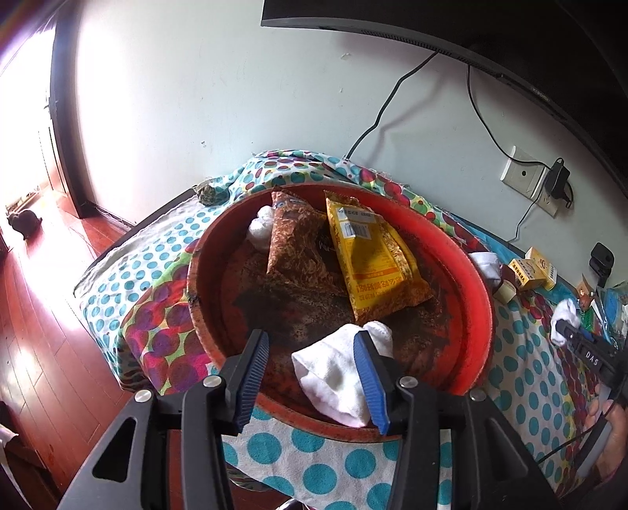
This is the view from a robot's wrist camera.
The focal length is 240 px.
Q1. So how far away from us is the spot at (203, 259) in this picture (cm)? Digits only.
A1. 20.9

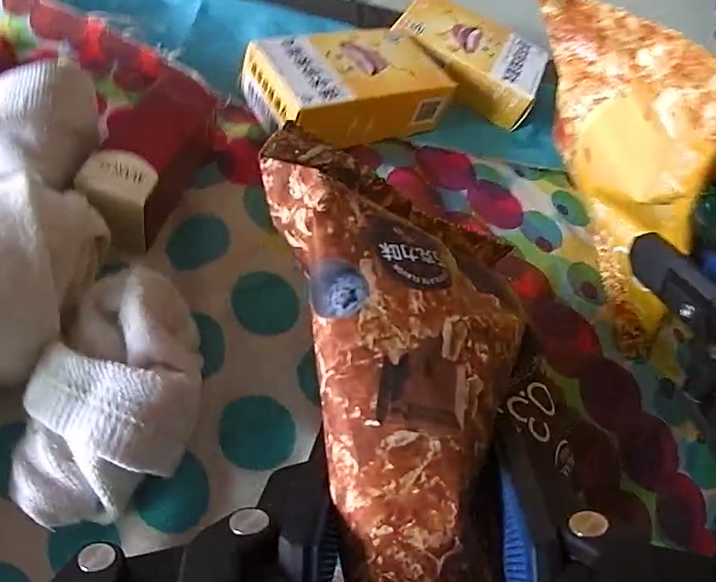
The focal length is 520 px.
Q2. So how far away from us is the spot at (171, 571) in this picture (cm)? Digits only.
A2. 7.1

